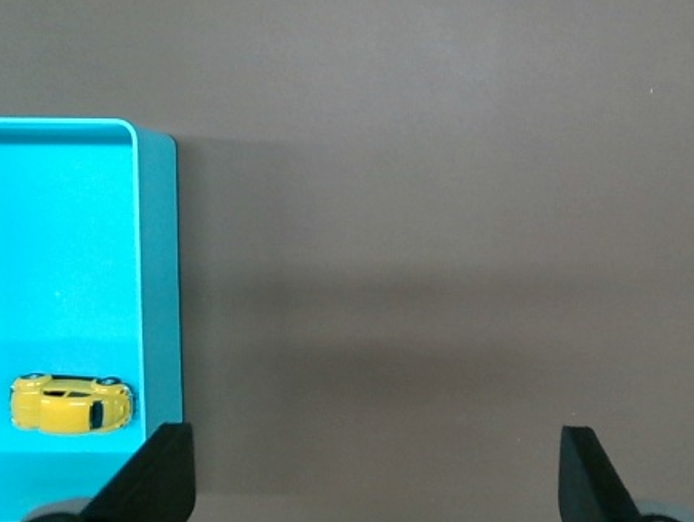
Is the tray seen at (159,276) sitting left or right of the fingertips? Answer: left
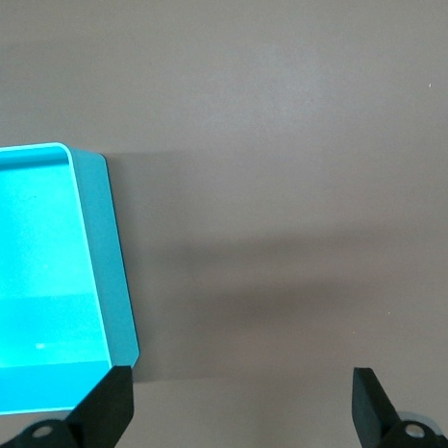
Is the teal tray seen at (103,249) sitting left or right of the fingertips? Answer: left
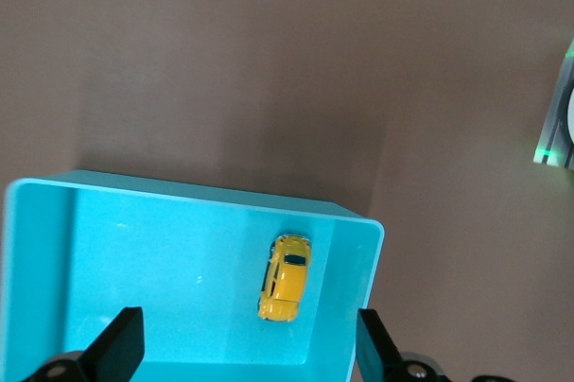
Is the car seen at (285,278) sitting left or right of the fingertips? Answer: right
